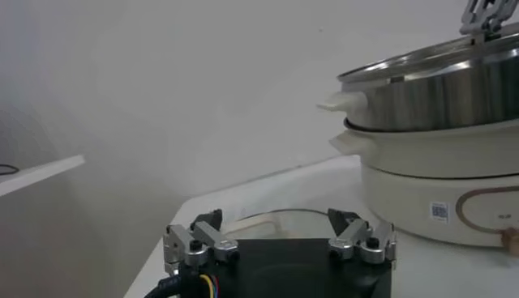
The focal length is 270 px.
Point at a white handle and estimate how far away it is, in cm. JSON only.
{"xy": [345, 101], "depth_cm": 33.1}
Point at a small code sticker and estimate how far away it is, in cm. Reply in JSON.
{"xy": [439, 207], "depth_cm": 29.6}
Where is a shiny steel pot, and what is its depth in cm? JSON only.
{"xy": [443, 87], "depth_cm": 25.4}
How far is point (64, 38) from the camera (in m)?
0.623
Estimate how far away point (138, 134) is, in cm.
68.9
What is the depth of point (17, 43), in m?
0.622
